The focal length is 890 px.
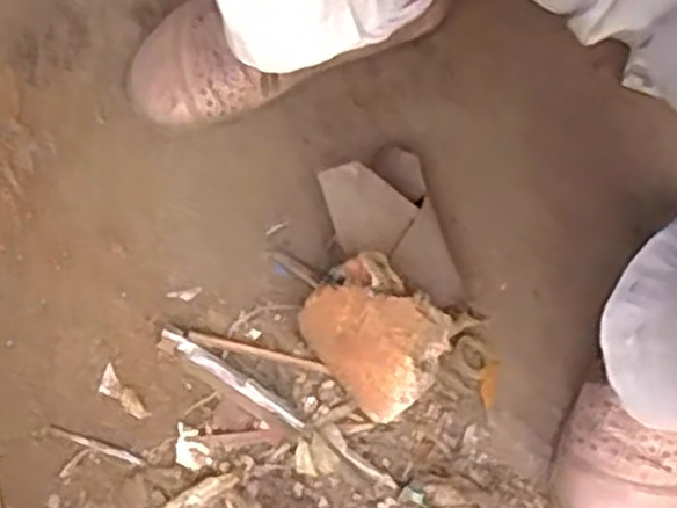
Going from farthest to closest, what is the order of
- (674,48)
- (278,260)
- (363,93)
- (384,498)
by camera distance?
1. (363,93)
2. (278,260)
3. (384,498)
4. (674,48)

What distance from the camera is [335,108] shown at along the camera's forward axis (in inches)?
23.90

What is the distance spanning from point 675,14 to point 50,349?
378 mm

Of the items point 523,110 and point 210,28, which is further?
point 523,110

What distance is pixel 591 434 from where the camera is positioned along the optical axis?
52.0cm

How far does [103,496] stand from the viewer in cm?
48.3

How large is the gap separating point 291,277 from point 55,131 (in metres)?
0.184

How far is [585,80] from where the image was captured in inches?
26.37

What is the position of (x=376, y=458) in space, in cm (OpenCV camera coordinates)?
(2.2, 12.1, 52.5)

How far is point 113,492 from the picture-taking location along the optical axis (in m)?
0.485

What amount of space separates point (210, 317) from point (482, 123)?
248 mm

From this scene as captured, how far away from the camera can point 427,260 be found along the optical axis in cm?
54.7

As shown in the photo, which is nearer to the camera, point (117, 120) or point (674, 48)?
point (674, 48)

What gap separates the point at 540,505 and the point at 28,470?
29.2cm

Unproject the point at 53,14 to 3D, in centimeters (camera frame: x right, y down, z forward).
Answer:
(-19.8, -16.7, 60.5)

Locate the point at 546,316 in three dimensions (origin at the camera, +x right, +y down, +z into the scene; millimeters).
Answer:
(133, 40, 590)

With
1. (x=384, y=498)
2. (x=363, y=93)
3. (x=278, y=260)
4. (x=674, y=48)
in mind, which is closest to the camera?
(x=674, y=48)

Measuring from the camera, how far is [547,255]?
24.19 inches

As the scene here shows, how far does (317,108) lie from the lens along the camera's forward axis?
606 millimetres

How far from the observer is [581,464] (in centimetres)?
51.8

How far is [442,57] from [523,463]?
289 millimetres

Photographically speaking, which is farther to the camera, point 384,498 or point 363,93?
point 363,93

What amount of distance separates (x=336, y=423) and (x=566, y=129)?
0.941ft
